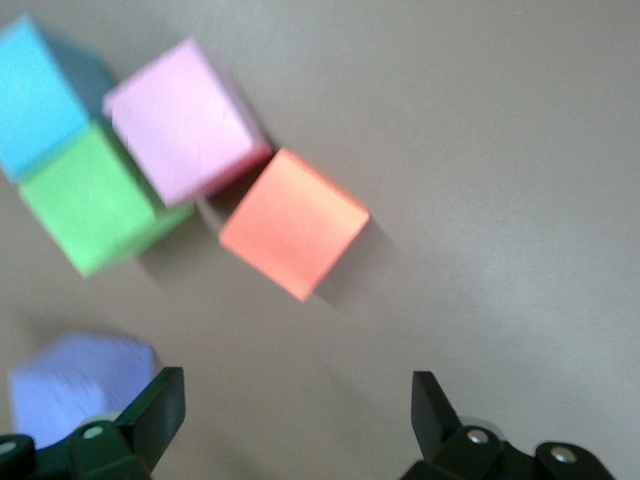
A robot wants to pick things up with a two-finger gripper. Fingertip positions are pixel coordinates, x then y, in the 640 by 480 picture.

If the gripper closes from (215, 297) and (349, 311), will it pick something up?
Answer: No

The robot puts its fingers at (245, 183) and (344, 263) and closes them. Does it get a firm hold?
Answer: Yes

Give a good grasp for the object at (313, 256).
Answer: [[244, 180], [350, 259]]

